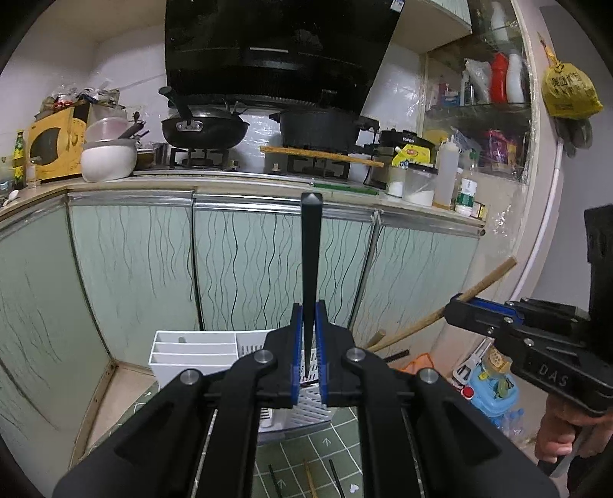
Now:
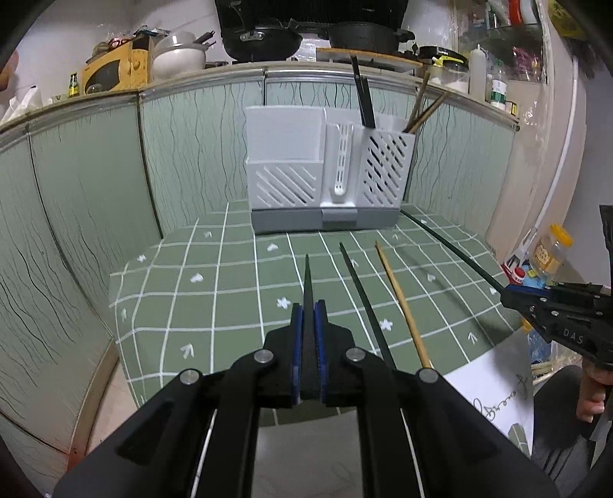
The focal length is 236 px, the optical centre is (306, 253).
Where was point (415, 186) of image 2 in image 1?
[360, 319]
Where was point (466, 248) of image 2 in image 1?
hidden
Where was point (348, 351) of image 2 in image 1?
on the gripper
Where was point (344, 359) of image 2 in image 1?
on the gripper
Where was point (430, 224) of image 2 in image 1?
hidden
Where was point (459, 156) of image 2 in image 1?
[413, 281]
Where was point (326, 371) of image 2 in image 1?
on the gripper
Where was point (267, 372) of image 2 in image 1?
on the gripper
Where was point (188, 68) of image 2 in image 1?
[115, 171]
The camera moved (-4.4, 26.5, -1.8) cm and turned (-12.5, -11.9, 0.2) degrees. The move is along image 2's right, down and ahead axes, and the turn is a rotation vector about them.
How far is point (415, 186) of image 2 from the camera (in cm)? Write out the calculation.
Match in image 1: (360, 319)
Lens distortion: too large to triangulate
Depth by eye ≈ 68.1 cm
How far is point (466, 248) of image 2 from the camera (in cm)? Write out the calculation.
Match in image 1: hidden, so can't triangulate
Depth by eye ≈ 34.6 cm
